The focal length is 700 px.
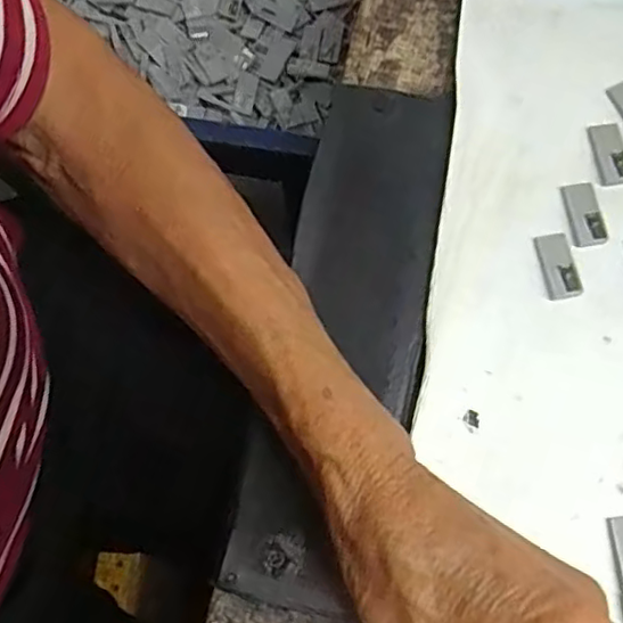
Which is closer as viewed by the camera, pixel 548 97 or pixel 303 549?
pixel 303 549

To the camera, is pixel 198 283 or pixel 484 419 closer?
pixel 198 283

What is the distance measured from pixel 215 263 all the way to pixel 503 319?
12.1cm

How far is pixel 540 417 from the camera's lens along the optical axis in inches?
11.06

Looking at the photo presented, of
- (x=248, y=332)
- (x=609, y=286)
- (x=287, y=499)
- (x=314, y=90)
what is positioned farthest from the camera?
(x=314, y=90)

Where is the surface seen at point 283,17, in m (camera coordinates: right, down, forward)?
(-0.020, -0.210, 0.506)

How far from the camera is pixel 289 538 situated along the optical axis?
258 millimetres

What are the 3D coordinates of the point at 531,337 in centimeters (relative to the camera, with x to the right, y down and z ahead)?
(9.1, 1.1, 28.7)

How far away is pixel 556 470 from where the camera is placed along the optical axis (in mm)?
275

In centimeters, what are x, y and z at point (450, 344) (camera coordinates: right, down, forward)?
(5.6, 1.3, 27.9)

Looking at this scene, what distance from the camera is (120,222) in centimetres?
26.7

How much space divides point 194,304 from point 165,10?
336mm

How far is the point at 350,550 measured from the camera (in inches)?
8.13

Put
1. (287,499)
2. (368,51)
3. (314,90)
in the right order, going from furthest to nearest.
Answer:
(314,90) > (368,51) > (287,499)

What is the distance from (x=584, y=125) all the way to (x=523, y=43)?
0.048 meters

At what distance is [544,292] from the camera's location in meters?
0.290

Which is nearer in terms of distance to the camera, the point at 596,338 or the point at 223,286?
the point at 223,286

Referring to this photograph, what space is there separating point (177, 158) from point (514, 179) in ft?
0.467

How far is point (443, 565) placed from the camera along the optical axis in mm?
194

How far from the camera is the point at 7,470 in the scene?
316mm

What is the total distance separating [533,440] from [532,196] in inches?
4.10

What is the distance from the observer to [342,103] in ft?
1.009

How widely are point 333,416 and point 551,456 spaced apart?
0.359 feet
